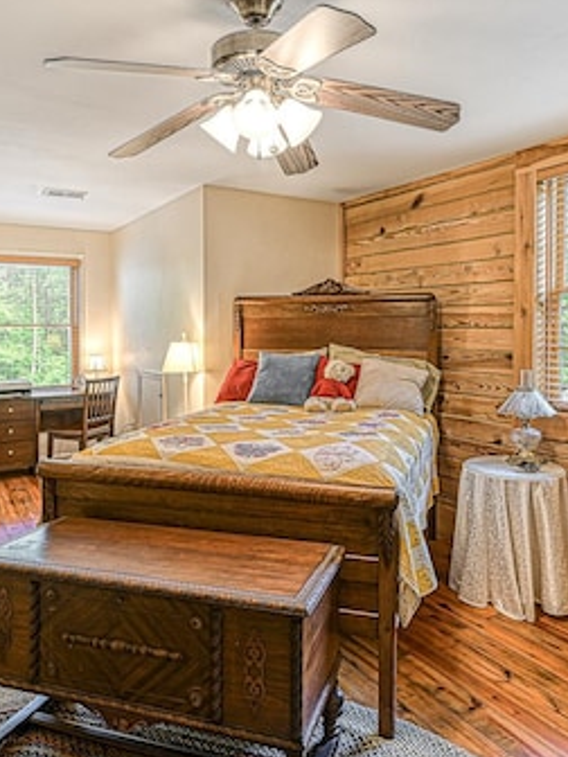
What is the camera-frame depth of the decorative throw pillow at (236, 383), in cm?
414.3
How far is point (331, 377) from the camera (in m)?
3.795
